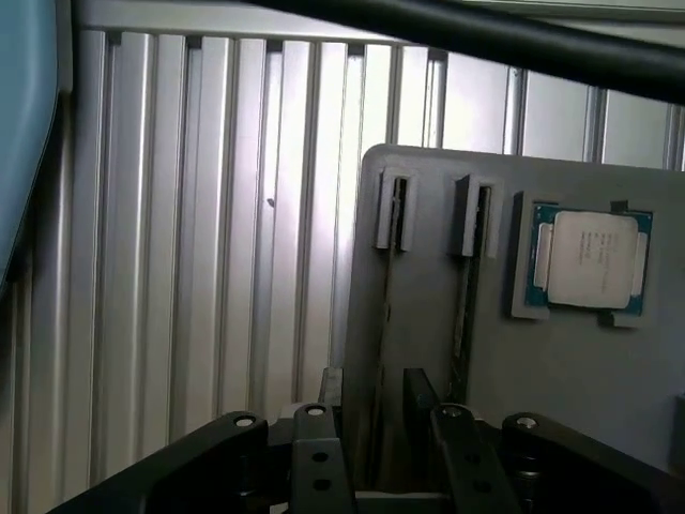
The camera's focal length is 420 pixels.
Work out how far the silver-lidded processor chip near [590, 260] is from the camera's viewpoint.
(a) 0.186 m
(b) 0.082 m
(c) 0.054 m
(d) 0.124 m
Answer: (a)
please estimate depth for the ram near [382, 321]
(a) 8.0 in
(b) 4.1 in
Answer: (a)
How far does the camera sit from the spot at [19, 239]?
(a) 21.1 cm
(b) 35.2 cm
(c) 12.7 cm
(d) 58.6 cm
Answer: (a)
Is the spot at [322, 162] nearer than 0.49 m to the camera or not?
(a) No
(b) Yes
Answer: (b)
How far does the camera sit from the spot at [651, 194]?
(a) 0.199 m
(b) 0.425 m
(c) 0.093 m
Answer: (a)
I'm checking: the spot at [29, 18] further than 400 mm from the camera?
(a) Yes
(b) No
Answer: (b)
